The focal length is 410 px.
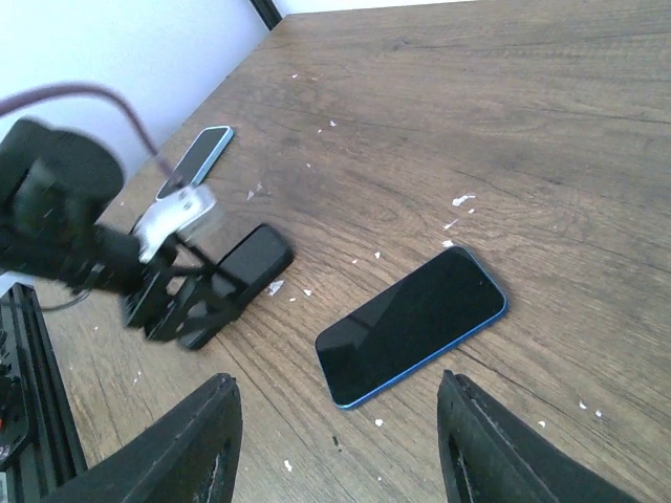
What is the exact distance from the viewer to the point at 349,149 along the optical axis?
0.478 meters

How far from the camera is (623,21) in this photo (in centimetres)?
38.2

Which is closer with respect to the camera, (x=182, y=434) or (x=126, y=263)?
(x=182, y=434)

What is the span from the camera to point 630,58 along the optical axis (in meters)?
0.355

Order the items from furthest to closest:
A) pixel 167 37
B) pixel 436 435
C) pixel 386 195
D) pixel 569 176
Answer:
pixel 167 37, pixel 386 195, pixel 569 176, pixel 436 435

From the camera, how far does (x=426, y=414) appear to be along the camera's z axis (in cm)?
27.6

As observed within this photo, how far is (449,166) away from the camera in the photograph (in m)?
0.389

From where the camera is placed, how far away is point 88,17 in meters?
0.682

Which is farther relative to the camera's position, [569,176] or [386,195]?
[386,195]

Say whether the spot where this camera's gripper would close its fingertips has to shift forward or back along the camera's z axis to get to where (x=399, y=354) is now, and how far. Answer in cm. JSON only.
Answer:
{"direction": "forward", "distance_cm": 20.5}

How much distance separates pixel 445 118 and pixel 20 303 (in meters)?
0.742

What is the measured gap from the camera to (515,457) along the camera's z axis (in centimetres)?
6.2

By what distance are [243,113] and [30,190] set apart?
45.4 cm

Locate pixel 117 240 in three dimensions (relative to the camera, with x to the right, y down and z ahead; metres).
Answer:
(-0.178, -0.009, 0.335)

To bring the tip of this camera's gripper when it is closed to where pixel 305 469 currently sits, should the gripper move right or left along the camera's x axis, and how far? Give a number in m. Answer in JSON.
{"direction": "left", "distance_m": 0.022}

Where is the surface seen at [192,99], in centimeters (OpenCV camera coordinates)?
(-28.9, -31.3, 83.4)

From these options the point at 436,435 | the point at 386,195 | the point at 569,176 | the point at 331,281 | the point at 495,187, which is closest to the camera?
the point at 436,435

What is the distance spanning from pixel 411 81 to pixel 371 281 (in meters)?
0.276

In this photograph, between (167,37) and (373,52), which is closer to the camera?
(373,52)

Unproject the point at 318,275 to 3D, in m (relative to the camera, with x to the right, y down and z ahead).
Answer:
(-0.015, 0.023, 0.394)

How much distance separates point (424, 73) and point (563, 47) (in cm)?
14.9

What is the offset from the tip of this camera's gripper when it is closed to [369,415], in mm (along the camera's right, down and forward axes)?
(24, 84, 199)

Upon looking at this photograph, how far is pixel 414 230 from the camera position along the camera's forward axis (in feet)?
1.204

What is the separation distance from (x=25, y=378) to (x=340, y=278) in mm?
472

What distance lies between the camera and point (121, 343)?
49.1cm

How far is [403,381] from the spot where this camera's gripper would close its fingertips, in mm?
215

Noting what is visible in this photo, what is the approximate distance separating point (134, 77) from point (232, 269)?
0.532 metres
